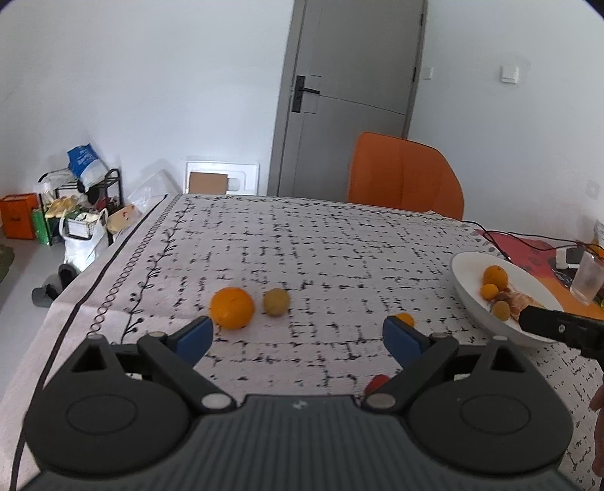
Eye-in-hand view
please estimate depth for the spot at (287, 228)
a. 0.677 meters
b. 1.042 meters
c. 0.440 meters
c. 0.440 meters
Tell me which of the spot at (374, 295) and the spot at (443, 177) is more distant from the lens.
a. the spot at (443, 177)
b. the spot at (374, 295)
a. the spot at (443, 177)
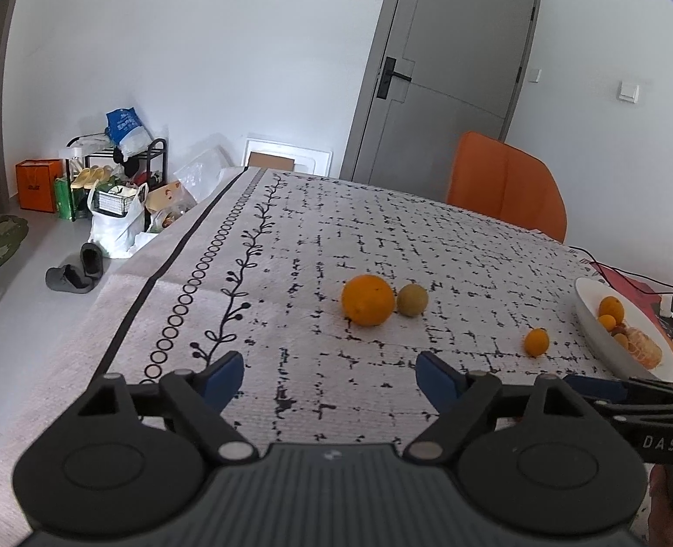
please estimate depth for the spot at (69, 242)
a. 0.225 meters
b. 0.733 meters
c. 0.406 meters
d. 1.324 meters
d. 1.324 meters
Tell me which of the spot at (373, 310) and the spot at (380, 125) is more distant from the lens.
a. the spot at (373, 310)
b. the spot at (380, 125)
b. the spot at (380, 125)
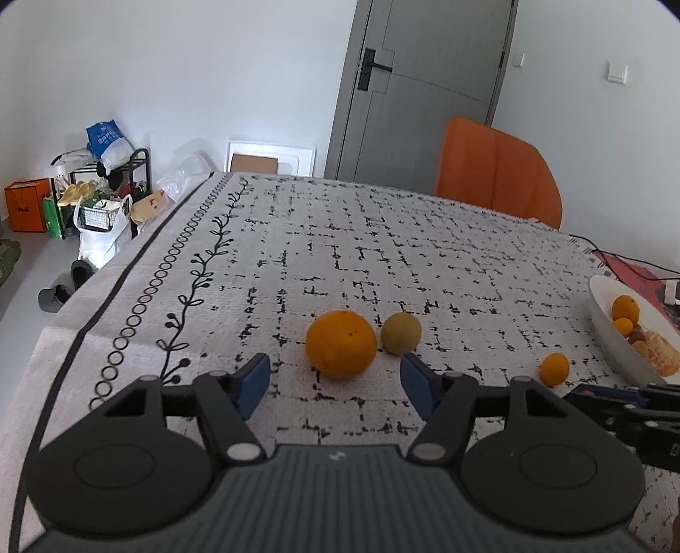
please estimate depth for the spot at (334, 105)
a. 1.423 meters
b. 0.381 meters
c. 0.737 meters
a. 1.423 meters
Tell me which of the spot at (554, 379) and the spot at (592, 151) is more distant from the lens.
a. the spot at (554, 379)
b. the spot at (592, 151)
b. the spot at (592, 151)
